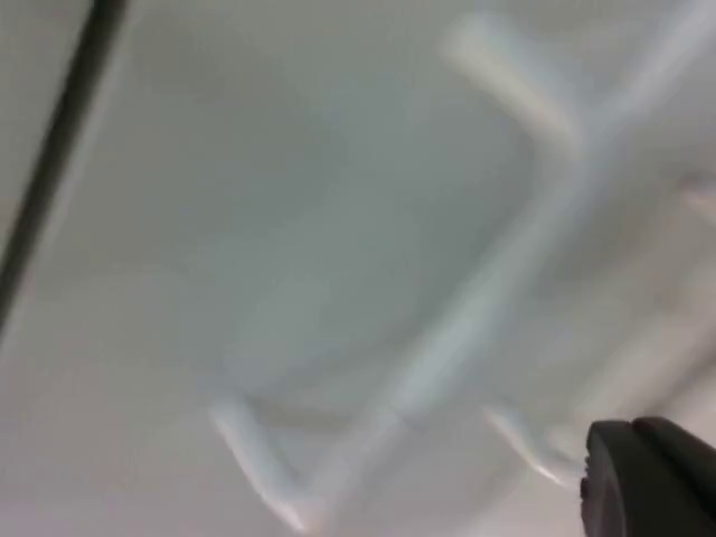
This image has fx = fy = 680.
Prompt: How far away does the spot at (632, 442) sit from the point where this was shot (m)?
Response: 0.106 m

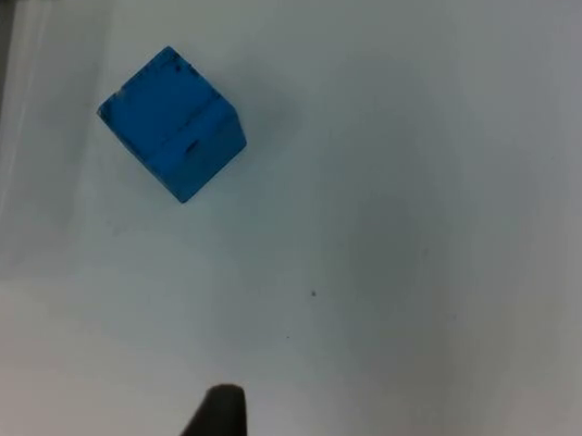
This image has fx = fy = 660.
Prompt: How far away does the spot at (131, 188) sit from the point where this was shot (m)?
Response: 0.363 m

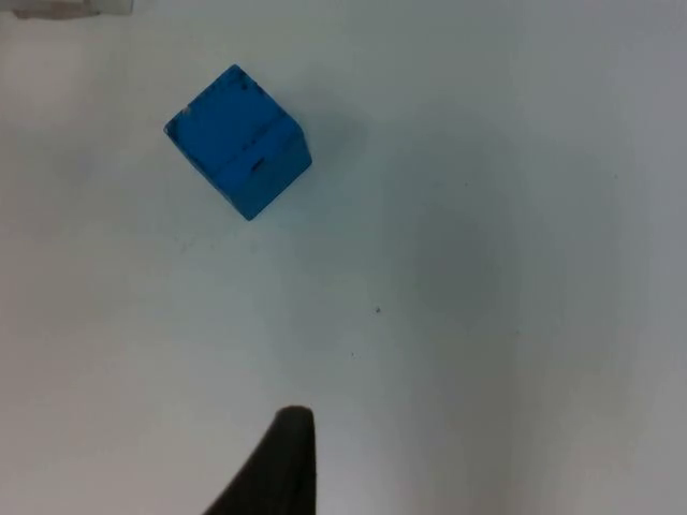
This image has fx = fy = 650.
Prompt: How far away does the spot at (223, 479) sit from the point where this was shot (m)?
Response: 0.331 m

